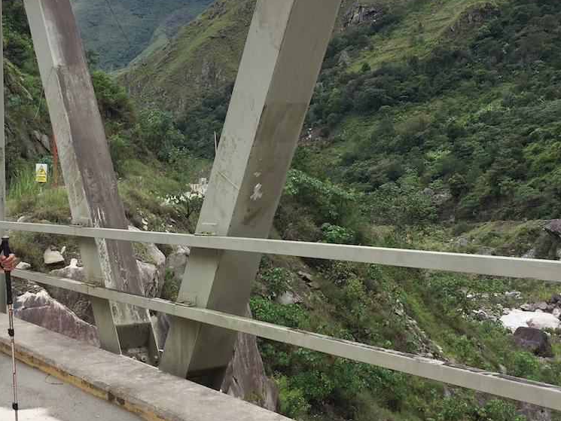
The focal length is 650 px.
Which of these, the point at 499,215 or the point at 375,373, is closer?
the point at 375,373

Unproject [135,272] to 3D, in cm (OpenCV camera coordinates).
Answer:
(-111, 47, 492)

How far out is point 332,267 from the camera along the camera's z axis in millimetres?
13789

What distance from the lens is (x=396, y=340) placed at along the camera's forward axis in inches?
525

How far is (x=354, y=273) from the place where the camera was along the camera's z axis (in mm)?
13981

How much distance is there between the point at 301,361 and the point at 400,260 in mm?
7772

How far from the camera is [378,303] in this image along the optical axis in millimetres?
13816

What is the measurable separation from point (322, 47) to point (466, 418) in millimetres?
10611

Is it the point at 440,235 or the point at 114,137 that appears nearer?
the point at 114,137

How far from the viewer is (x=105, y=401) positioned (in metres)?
4.00

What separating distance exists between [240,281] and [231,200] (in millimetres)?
530

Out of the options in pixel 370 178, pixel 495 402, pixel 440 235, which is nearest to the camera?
pixel 495 402

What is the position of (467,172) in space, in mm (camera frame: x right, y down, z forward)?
(17464, -3584, 63072)

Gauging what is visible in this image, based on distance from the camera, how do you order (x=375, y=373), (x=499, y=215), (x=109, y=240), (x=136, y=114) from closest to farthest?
(x=109, y=240), (x=375, y=373), (x=136, y=114), (x=499, y=215)

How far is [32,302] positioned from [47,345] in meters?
2.25

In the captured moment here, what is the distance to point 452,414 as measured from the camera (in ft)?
39.4

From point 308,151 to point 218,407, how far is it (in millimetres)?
16981

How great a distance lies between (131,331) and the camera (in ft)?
16.5

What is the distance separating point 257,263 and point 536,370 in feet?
48.8

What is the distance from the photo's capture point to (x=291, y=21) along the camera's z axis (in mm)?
3316

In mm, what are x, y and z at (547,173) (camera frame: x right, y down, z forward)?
(21756, -3060, 55386)

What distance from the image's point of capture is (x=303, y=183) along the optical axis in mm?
14506

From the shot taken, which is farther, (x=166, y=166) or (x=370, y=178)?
(x=370, y=178)
